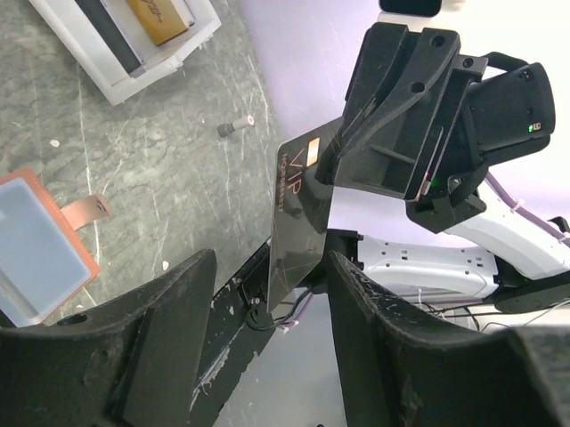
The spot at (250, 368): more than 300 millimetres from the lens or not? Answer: yep
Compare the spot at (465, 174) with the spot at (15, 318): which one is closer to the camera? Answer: the spot at (15, 318)
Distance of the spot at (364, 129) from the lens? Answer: 175 millimetres
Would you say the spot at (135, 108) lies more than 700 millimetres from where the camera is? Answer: nope
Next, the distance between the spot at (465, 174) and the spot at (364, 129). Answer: 163 millimetres
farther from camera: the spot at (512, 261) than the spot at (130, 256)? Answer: yep
